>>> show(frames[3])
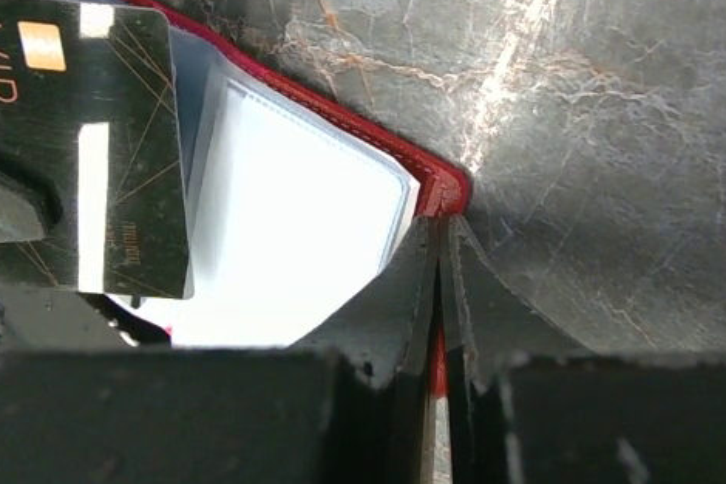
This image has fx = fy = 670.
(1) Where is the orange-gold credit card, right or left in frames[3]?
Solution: Left
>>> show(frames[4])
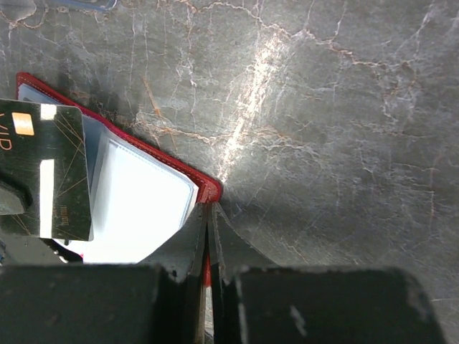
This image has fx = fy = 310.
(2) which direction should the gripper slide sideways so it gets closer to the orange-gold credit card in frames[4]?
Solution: Left
